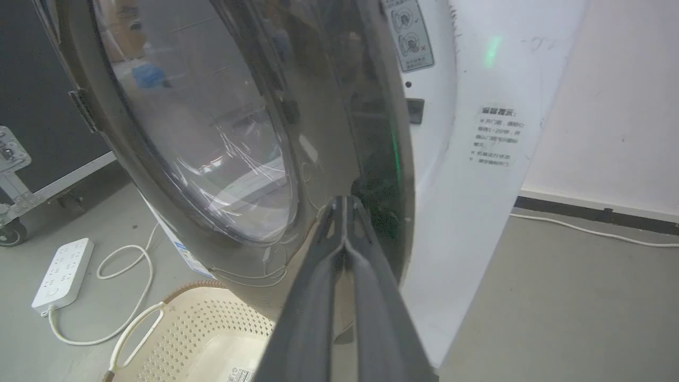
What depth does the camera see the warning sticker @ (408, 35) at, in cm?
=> 19.3
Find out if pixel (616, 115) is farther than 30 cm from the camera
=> yes
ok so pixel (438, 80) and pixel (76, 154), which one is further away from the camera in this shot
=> pixel (76, 154)
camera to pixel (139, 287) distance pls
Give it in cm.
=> 66.7
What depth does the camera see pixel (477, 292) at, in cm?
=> 58.5
